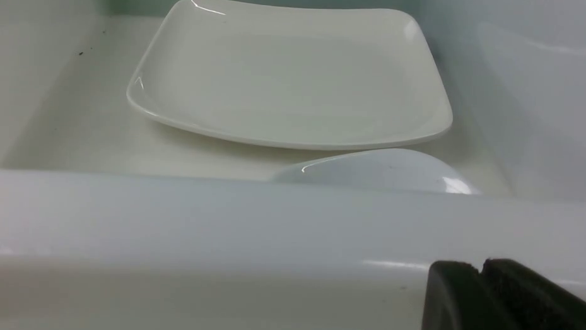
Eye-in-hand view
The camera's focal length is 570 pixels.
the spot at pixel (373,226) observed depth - 137 mm
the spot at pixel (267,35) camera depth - 556 mm
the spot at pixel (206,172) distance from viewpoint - 383 mm
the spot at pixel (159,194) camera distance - 141 mm
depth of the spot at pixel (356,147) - 413 mm
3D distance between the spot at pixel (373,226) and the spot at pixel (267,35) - 444 mm
